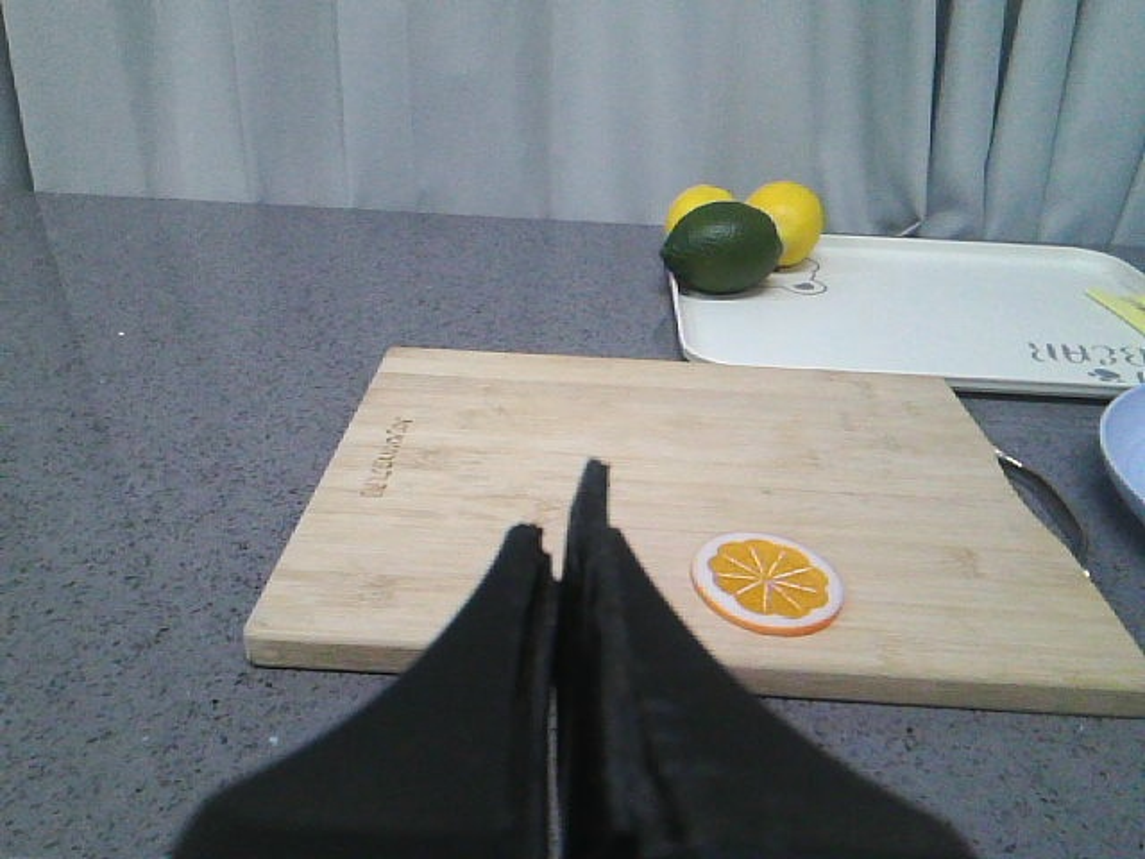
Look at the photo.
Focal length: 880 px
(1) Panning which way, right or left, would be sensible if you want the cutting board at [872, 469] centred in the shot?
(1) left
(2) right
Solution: (2) right
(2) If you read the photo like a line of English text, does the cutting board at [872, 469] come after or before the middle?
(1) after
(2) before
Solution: (1) after
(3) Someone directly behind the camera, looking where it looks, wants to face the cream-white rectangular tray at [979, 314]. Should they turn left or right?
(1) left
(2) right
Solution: (2) right
